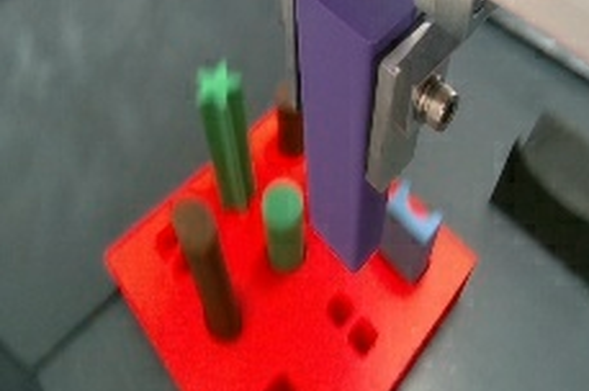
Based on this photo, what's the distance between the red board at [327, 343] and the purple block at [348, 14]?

About 233 mm.

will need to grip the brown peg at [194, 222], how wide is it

I'd put it at 18 mm.

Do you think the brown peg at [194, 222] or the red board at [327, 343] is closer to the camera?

The brown peg is closer.

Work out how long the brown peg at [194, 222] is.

I make the brown peg at [194, 222] about 101 mm.

